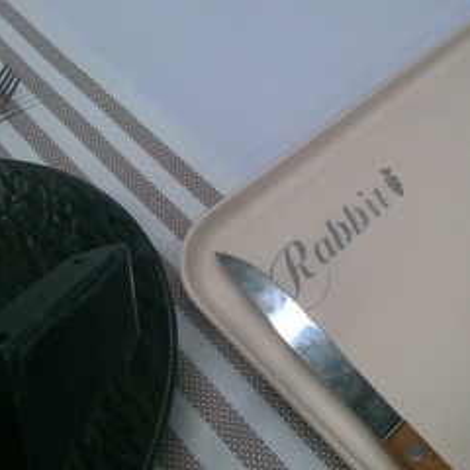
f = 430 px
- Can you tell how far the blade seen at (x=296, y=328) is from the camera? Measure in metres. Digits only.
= 0.187
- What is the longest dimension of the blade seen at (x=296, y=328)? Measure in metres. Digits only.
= 0.099
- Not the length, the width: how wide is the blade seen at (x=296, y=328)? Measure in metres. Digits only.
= 0.015
